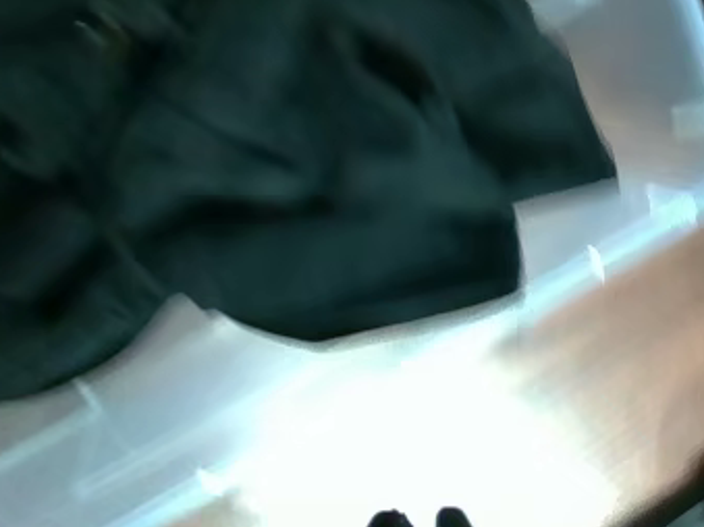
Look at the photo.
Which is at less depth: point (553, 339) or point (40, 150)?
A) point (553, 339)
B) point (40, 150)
B
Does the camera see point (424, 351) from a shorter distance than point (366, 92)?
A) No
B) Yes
A
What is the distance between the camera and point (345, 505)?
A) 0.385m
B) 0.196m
A
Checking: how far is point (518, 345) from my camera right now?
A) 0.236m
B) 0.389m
B
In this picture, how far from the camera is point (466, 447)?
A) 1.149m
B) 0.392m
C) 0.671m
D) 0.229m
B
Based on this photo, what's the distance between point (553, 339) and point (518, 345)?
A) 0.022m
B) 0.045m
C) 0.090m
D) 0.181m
A
